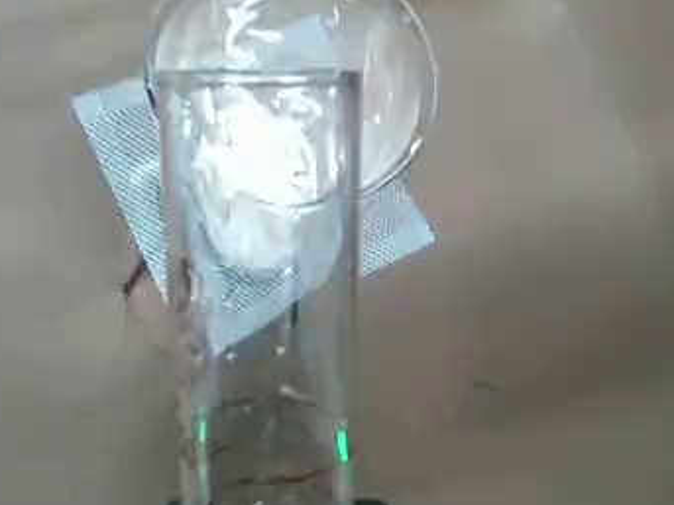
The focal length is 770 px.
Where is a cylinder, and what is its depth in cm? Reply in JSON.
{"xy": [262, 148], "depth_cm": 12.6}
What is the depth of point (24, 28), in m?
0.48
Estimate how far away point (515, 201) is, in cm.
52.1
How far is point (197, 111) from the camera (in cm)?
12.6
